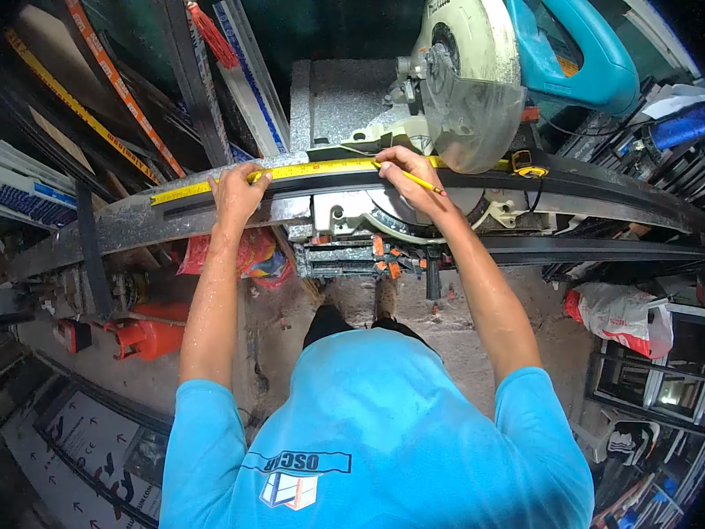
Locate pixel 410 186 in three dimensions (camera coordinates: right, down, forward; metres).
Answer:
(0.086, -0.116, 0.384)

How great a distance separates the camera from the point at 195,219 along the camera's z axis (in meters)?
0.54

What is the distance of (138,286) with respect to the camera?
1171mm

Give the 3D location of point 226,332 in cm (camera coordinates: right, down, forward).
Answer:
(-17.0, 9.1, 33.0)

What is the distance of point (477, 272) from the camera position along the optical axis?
1.191 feet

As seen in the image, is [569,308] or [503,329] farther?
[569,308]

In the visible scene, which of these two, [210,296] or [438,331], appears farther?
[438,331]

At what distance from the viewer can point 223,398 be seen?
0.868ft

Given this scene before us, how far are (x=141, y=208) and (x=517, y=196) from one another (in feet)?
2.99

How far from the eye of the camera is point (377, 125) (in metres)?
0.44

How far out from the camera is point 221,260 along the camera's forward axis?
0.37m

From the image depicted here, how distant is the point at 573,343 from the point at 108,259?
253.4 centimetres

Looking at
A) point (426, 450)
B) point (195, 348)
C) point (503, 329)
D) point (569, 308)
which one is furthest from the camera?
point (569, 308)

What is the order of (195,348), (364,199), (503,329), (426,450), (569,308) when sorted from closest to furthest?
(426,450) < (195,348) < (503,329) < (364,199) < (569,308)

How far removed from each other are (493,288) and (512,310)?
43 mm

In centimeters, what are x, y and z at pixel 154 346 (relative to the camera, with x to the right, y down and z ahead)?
(-99.3, 39.8, 104.7)

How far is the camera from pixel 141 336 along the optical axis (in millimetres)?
974

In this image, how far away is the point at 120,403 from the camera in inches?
50.42

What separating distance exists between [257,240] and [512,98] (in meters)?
0.97

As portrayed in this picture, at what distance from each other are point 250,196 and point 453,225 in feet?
1.07

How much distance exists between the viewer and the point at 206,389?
0.853 feet

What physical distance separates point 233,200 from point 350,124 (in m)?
0.35

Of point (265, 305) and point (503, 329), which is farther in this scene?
point (265, 305)
